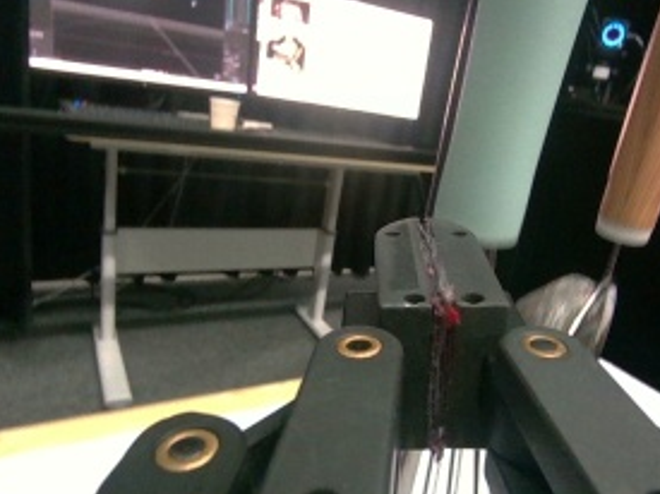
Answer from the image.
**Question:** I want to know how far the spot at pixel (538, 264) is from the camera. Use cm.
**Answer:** 157.7 centimetres

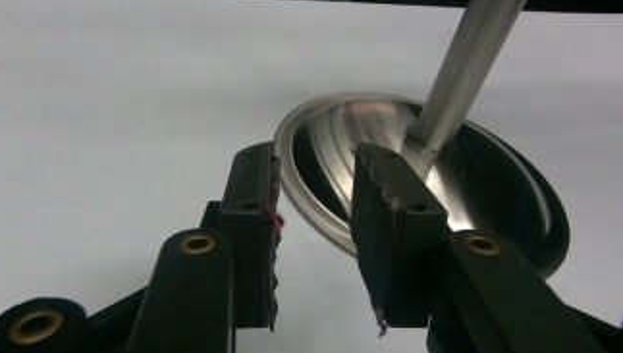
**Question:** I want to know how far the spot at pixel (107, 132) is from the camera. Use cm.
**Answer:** 18.9 centimetres

